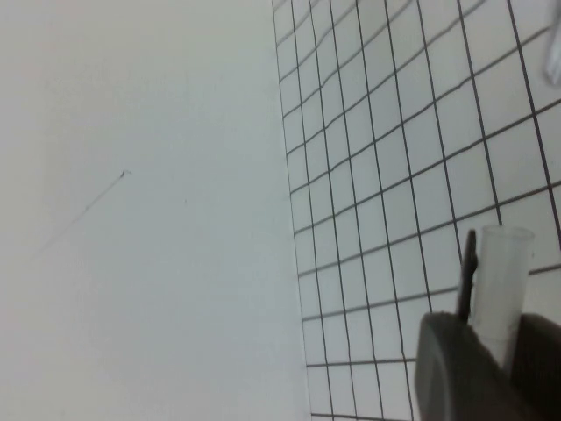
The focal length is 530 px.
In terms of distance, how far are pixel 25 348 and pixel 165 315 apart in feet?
0.371

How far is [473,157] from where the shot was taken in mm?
411

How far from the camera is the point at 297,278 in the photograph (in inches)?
22.08

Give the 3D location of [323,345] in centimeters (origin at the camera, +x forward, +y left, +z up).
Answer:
(51.8, -4.6, -12.5)

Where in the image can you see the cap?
[501, 276]

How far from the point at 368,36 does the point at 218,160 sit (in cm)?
19.1

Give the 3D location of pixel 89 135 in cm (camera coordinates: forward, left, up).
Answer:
(47.4, 16.6, 7.3)

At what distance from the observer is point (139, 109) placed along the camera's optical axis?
1.671 feet

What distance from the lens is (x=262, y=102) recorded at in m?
0.595

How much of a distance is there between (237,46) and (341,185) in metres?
0.208

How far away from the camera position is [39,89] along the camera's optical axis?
0.460 meters

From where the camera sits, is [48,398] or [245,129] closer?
[48,398]

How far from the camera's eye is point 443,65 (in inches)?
17.56

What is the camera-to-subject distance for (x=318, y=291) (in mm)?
535

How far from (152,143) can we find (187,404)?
0.789 feet

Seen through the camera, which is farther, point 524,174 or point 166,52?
point 166,52

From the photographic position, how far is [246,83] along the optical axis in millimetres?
590
